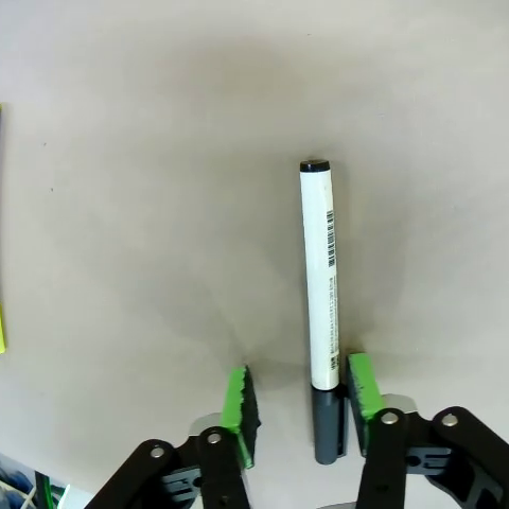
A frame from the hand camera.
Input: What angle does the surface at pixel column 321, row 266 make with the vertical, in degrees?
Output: About 83 deg.
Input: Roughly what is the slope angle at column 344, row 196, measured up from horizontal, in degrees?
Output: About 0 deg.
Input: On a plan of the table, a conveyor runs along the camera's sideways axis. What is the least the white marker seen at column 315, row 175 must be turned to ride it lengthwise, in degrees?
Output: About 82 deg.
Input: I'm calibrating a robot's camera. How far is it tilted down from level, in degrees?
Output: About 66 deg.
